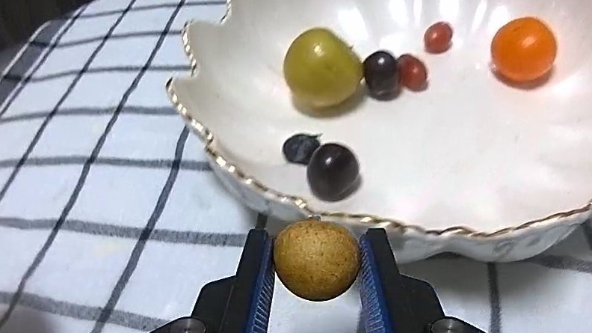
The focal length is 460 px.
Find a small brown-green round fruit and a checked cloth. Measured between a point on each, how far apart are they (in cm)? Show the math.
Small brown-green round fruit: at (315, 252), depth ≈ 11.1 cm
Checked cloth: at (99, 218), depth ≈ 24.5 cm
Offset in the image plane ≈ 12.9 cm
Depth offset = 24.5 - 11.1 = 13.4 cm
Total distance = √(offset in the image plane² + depth offset²) = √(12.9² + 13.4²) = 18.6 cm
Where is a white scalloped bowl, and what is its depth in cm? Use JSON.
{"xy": [485, 168], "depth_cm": 24.0}
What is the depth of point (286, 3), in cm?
33.2
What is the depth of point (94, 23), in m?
0.428
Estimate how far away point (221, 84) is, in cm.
26.9
